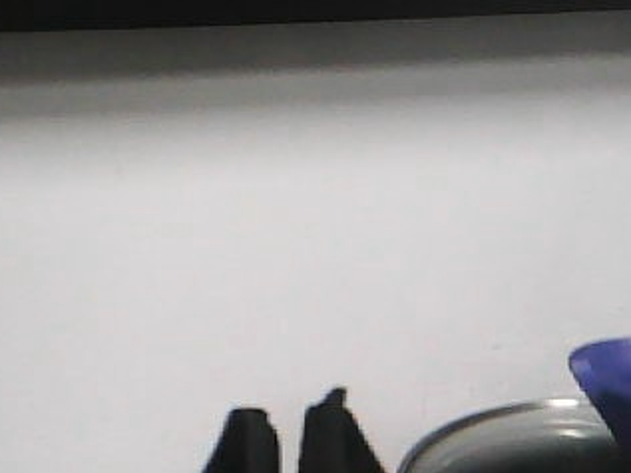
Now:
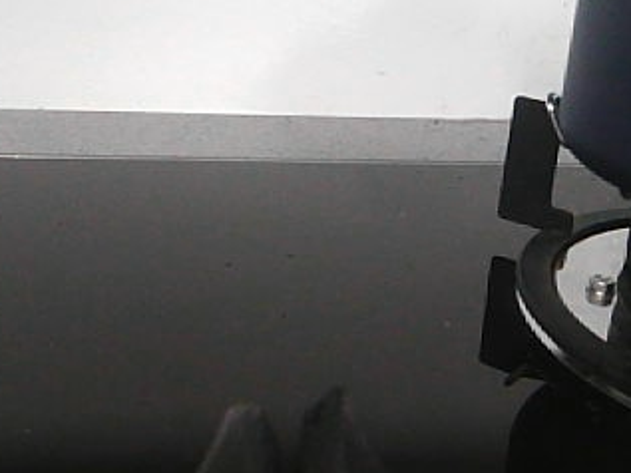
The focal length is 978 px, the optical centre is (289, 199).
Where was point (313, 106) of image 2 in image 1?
out of view
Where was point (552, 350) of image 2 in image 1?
out of view
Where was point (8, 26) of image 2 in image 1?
out of view
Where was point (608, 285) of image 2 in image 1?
out of view
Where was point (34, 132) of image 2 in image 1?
out of view
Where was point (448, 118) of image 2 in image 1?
out of view
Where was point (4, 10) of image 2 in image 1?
out of view
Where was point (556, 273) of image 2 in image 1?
out of view
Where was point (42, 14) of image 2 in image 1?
out of view
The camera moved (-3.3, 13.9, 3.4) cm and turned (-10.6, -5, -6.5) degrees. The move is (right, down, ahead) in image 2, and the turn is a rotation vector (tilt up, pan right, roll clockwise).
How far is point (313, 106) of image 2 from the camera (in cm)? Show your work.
Match in image 1: out of view, so can't triangulate
Depth ≈ 56.3 cm
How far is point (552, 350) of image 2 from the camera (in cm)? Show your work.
Match in image 1: out of view, so can't triangulate
Depth ≈ 31.0 cm
